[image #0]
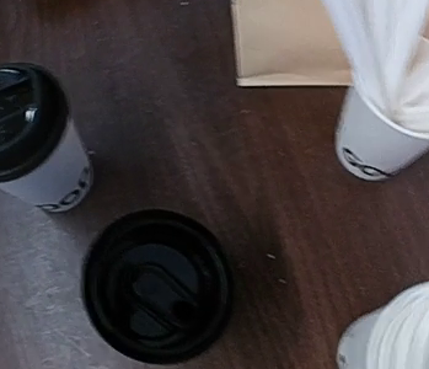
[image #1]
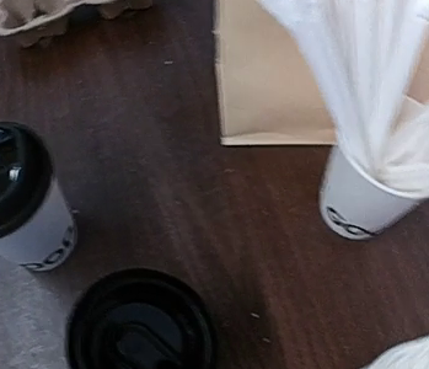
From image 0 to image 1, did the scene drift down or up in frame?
down
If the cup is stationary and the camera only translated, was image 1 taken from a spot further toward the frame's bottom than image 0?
no
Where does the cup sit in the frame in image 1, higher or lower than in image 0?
lower
